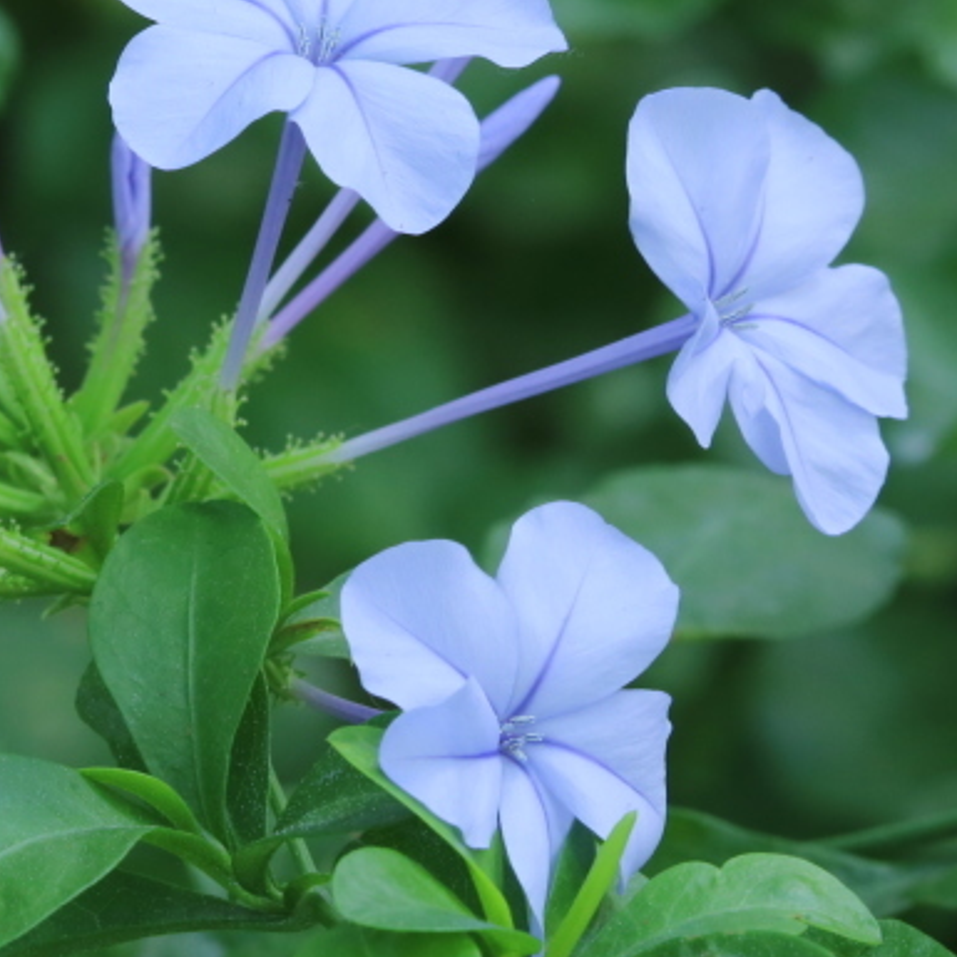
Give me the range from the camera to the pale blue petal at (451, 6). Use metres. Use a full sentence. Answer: The z-distance from the camera to the pale blue petal at (451, 6) is 0.159 metres.
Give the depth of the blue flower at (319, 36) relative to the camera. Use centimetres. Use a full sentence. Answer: In camera coordinates, the blue flower at (319, 36) has a depth of 15.9 centimetres.
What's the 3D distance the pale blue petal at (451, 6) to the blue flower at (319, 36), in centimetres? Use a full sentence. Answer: A string stretched from the pale blue petal at (451, 6) to the blue flower at (319, 36) would measure 0.7 centimetres.
